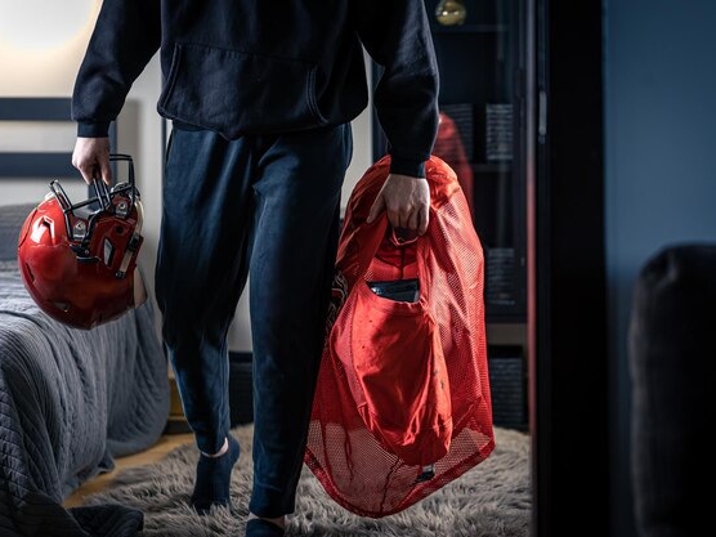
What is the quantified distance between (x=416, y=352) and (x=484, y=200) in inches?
79.4

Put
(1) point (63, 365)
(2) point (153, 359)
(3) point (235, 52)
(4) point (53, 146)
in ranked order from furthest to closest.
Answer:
1. (4) point (53, 146)
2. (2) point (153, 359)
3. (1) point (63, 365)
4. (3) point (235, 52)

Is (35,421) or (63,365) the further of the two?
(63,365)

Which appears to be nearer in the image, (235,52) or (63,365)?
(235,52)

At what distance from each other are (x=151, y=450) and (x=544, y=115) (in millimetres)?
1989

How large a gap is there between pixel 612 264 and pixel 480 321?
0.74 metres

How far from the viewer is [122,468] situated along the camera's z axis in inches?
96.7

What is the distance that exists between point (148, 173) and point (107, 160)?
176 cm

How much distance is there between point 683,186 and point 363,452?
926 mm

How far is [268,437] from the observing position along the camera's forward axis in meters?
1.58

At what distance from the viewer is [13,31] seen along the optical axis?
349cm

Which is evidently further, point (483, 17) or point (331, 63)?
point (483, 17)

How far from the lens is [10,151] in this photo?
346cm

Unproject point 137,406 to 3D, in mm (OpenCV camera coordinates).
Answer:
(-688, 429, 2800)

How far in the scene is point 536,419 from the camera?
1097mm

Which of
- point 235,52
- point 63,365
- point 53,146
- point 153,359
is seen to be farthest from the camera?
point 53,146

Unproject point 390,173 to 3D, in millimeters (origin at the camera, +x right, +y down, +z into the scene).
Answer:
(60, -175, 1655)

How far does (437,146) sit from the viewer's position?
3415mm

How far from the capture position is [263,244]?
155 cm

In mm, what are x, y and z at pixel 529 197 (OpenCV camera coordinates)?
(211, -87, 1109)

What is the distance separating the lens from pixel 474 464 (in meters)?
1.78

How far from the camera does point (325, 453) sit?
1782 mm

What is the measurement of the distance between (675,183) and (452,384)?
0.79 m
